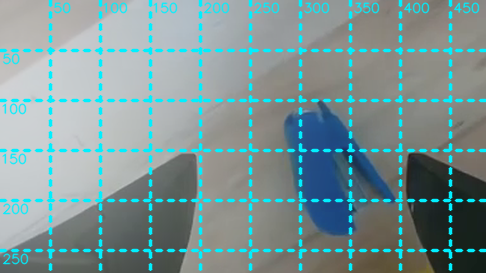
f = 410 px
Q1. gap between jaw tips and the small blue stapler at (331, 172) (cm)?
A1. approximately 1.8 cm

